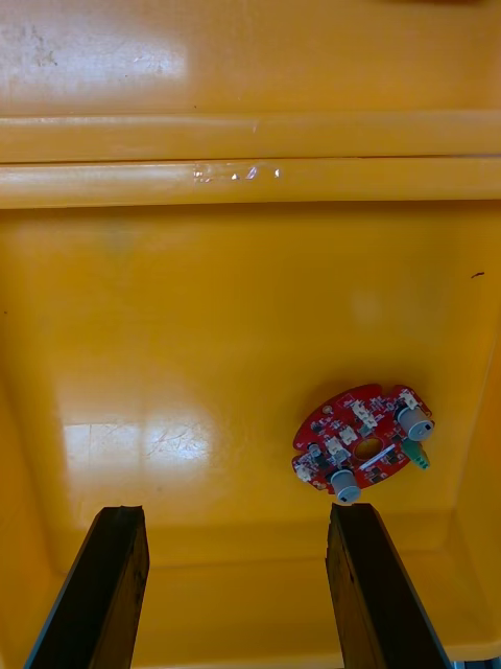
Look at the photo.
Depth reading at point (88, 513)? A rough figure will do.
I'd estimate 11 in.
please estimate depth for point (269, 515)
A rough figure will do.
Point (269, 515) sits about 12 in away.
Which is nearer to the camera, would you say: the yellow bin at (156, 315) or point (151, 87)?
Pretty sure it's point (151, 87).
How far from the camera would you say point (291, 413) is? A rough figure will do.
Estimated at 10 in.
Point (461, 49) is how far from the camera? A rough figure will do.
It's roughly 8 in from the lens.
